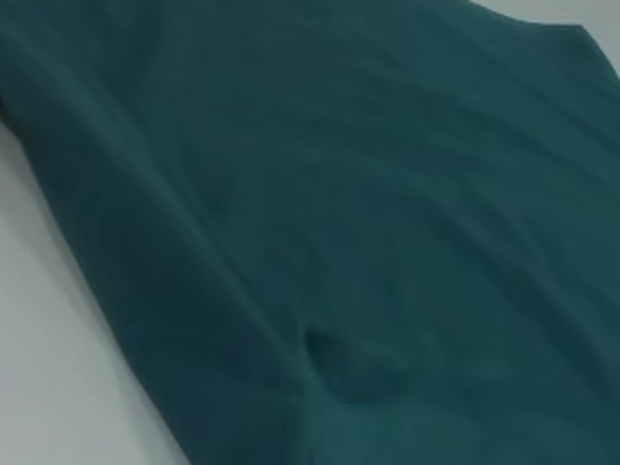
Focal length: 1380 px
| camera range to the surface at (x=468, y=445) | 37.1 centimeters |
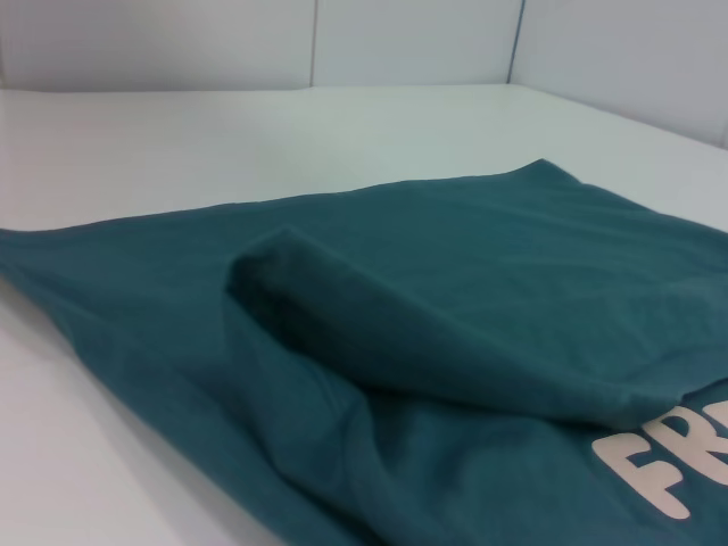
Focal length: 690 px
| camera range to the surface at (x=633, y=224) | 58.3 centimeters |
